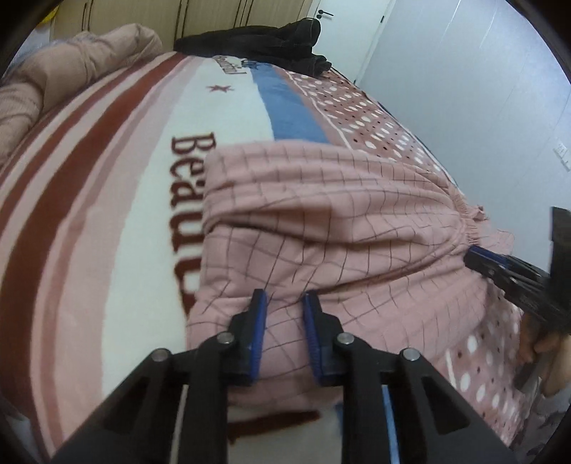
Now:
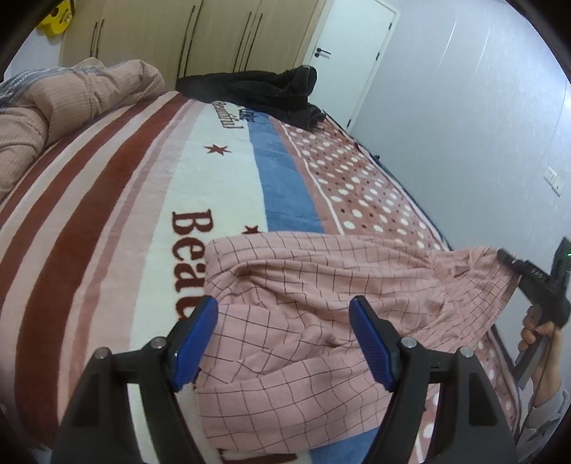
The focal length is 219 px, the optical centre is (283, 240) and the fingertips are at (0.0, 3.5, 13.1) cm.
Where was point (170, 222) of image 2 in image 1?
[169, 146]
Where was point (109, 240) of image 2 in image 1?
[102, 171]
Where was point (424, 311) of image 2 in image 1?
[440, 241]
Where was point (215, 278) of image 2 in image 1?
[217, 183]
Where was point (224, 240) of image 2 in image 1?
[232, 147]
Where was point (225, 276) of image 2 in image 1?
[230, 181]
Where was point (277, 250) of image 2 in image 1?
[291, 160]
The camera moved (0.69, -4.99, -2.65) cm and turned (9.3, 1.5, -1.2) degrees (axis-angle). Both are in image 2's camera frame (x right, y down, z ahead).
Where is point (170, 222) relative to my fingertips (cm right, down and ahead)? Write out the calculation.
Same point in image 1: (169, 146)
Lens distortion: too large to triangulate
Depth ≈ 23.7 cm
Right of the camera ≈ -13.5 cm
Down from the camera ≈ -2.2 cm
Offset = (right, down, depth) - fingertips = (-13.5, -2.2, 23.7) - (0.0, 3.5, 13.1) = (-13.5, -5.7, 10.6) cm
Between the fingers? no
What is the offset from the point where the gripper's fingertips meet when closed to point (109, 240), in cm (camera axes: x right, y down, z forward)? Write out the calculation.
Same point in image 1: (102, 171)
Lens distortion: too large to triangulate
Depth ≈ 19.3 cm
Right of the camera ≈ -20.0 cm
Down from the camera ≈ 0.1 cm
Offset = (right, down, depth) - fingertips = (-20.0, 0.1, 19.3) - (0.0, 3.5, 13.1) = (-20.0, -3.4, 6.2) cm
Between the fingers? no
